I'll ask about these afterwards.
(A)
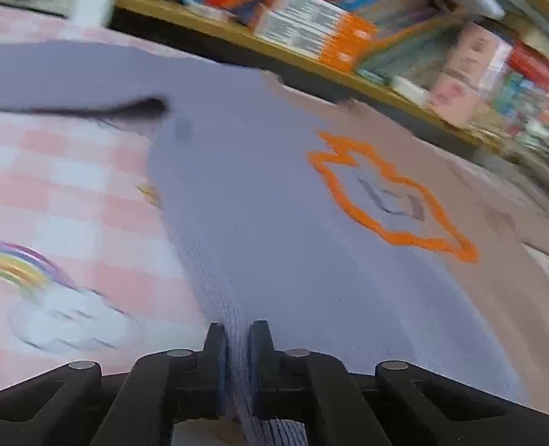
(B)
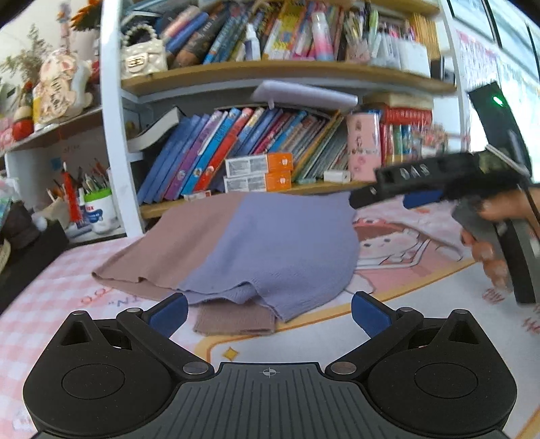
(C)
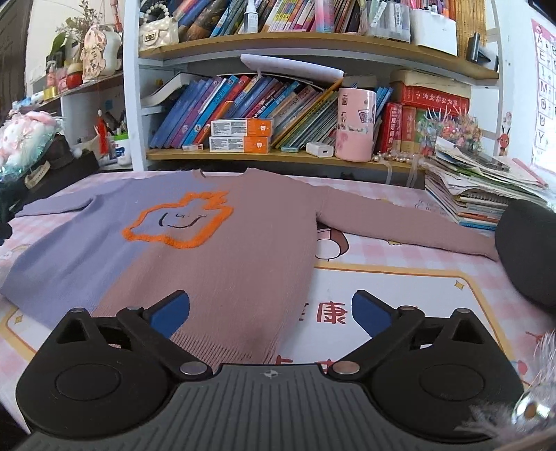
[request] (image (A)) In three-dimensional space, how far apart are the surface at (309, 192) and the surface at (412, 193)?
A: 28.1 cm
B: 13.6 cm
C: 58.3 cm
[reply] B
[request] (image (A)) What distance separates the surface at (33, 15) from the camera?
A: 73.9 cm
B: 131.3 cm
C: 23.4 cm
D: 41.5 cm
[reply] D
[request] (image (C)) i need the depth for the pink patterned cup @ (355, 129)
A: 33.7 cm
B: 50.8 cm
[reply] B
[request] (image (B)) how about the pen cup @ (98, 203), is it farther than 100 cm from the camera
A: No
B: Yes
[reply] A
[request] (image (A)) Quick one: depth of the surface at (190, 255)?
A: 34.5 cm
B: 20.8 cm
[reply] B
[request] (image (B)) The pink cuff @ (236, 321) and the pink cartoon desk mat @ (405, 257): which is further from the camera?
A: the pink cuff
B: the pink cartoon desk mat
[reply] B
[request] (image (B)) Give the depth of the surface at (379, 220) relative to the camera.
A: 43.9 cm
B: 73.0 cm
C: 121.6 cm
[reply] A
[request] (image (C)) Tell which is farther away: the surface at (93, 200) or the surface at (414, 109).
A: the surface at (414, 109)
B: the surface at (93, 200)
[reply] A
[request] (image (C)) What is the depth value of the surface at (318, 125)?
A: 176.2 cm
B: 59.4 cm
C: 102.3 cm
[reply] B
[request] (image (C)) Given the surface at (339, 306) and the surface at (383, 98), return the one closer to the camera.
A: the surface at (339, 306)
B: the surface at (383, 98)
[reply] A
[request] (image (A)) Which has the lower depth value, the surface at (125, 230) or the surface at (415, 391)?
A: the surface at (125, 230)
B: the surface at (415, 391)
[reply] B
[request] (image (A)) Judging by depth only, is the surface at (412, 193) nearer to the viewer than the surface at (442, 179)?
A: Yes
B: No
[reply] A
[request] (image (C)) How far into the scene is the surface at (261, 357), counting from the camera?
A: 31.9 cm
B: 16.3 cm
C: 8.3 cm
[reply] B
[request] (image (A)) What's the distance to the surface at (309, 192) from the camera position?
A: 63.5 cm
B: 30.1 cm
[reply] B
